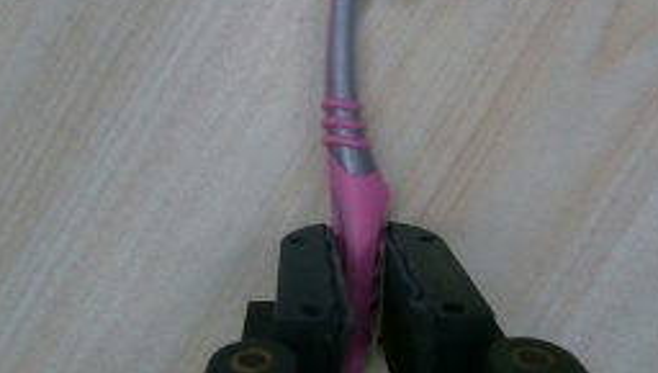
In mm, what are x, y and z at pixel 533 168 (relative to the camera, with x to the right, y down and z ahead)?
(41, -3, 115)

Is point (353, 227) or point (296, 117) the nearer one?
point (353, 227)

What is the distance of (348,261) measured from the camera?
0.309 feet

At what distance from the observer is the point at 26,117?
0.383 feet

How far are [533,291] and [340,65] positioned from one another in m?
0.060

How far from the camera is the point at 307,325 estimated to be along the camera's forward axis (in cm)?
7.1

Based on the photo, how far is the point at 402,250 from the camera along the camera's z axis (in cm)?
8.8

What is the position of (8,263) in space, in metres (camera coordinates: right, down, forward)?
(-0.068, 0.016, 0.115)

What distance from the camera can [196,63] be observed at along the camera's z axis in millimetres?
117

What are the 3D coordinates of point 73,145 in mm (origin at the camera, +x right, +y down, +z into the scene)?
(-54, -9, 116)

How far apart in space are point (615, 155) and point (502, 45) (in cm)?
3.2

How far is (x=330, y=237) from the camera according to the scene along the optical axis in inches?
3.67

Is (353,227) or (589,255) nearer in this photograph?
(353,227)

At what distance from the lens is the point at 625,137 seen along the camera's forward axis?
4.52 inches

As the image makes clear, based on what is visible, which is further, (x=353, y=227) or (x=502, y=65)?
(x=502, y=65)

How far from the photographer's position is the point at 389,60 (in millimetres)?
116

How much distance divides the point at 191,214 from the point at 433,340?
0.062 meters

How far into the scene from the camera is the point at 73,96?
0.117m

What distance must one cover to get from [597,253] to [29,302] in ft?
0.389

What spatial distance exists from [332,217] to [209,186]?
2.9cm
